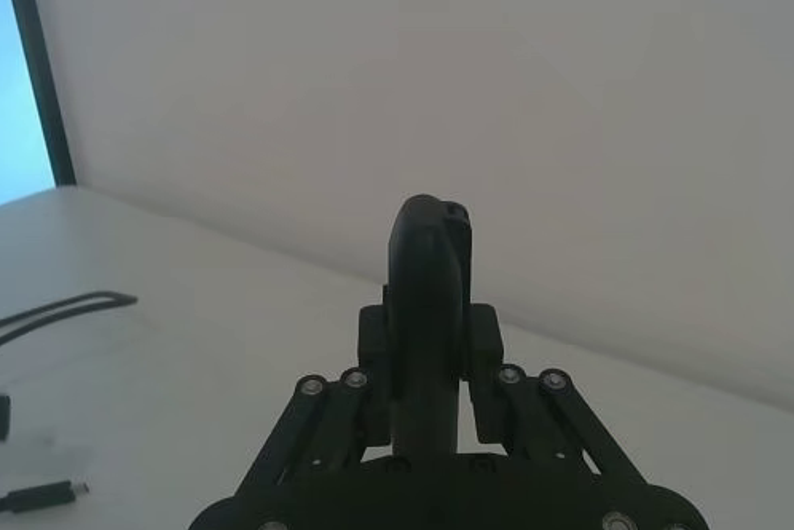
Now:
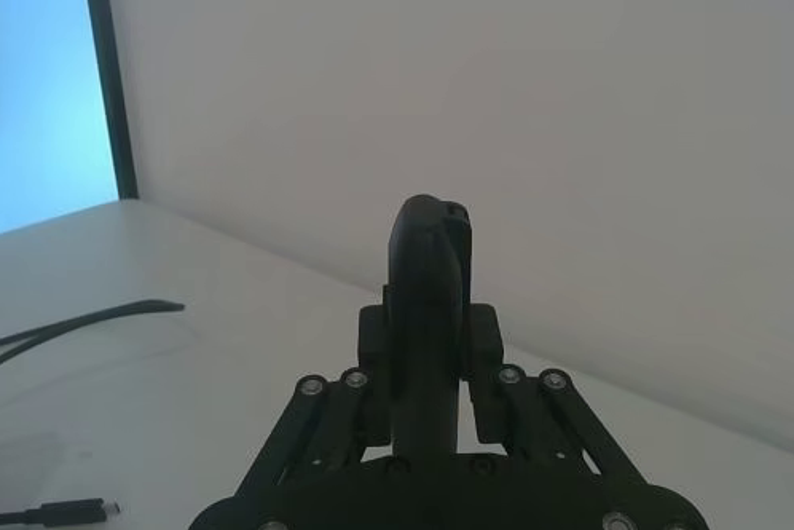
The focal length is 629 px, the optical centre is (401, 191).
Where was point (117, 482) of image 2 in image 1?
[83, 464]
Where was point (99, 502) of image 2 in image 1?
[67, 484]
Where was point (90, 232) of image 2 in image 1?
[28, 225]
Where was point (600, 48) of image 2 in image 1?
[525, 29]
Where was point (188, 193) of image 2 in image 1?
[129, 181]
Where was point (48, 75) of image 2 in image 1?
out of view
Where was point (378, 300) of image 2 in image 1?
on the gripper
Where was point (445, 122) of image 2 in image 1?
[383, 102]
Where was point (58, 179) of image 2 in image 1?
out of view
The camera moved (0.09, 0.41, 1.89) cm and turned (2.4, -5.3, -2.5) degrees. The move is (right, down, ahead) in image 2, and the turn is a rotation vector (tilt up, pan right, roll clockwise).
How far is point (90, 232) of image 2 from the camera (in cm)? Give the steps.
Match in image 1: (28, 225)
Lens distortion: small
With the camera's turn undone = (28, 225) rotated by (-2.4, 5.3, 2.5) degrees = (100, 235)
Disparity in x = 100 − 90 = 10 px
Pixels from centre = 100 − 401 = -301 px
Depth = (focal length × move right − pixels from centre × move ahead) ÷ disparity = (629 × 0.09 − (-301) × 1.89) ÷ 10 = (56.61 − (-568.89)) ÷ 10 = 625.5 ÷ 10 = 62.5 cm
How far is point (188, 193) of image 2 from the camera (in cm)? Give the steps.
Match in image 1: (129, 181)
Lens distortion: small
With the camera's turn undone = (129, 181) rotated by (-2.4, 5.3, 2.5) degrees = (196, 197)
Disparity in x = 196 − 188 = 8 px, too small to triangulate
Depth ≈ 69.3 cm
